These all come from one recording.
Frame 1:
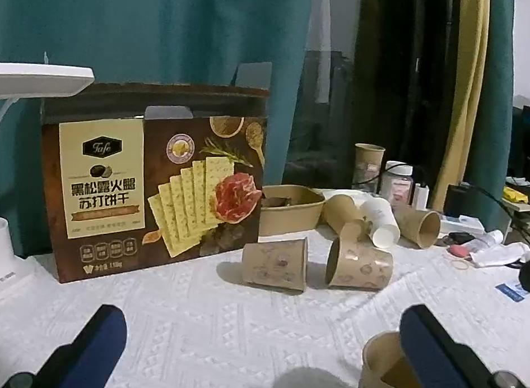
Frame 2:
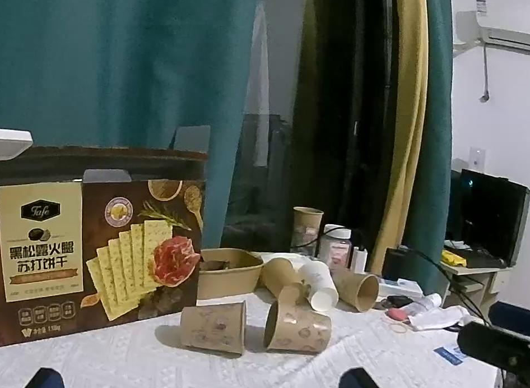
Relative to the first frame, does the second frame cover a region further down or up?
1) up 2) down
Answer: 1) up
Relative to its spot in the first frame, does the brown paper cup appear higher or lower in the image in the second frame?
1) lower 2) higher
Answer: 1) lower
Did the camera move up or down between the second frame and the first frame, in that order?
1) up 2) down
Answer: 2) down
